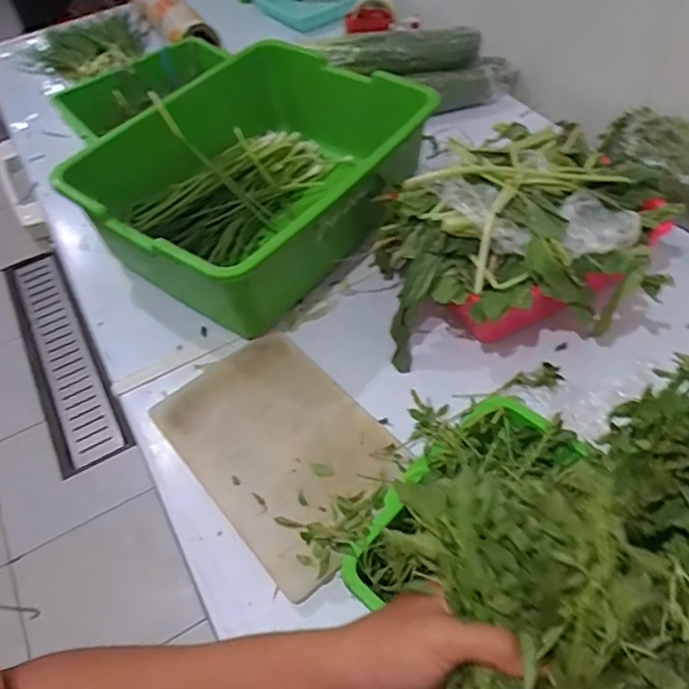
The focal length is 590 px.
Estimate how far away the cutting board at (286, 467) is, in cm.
66.2
